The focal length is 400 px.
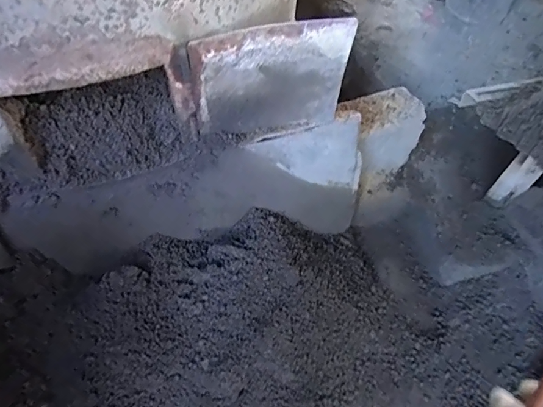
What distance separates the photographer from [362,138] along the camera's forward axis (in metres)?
1.37

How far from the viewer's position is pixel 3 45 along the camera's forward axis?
2.290 feet

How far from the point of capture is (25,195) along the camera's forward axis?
981mm

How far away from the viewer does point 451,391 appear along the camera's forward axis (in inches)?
49.73

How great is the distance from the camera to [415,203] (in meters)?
1.51

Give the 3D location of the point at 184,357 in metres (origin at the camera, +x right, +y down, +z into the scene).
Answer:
(-0.252, 0.448, 1.165)

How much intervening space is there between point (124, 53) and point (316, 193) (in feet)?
2.45

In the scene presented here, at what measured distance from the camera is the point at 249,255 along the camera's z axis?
1220 mm

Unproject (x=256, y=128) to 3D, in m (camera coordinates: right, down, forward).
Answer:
(-0.041, -0.209, 1.112)

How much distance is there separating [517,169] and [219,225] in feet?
3.30

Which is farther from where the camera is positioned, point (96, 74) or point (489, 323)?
point (489, 323)

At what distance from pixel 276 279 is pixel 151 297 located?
370mm

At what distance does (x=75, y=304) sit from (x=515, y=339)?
1.41 meters

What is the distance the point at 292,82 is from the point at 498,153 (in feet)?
3.57

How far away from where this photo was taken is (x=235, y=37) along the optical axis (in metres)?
0.88

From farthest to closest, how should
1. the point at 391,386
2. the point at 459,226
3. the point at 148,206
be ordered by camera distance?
1. the point at 459,226
2. the point at 391,386
3. the point at 148,206

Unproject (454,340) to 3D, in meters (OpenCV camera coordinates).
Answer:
(0.611, 0.458, 1.344)

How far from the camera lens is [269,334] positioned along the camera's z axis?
1192 mm

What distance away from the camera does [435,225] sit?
1.47m

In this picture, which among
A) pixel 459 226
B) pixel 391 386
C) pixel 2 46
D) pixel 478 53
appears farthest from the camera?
pixel 478 53

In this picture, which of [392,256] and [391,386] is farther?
[392,256]

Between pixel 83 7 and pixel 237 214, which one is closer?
pixel 83 7

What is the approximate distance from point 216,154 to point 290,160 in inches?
9.22
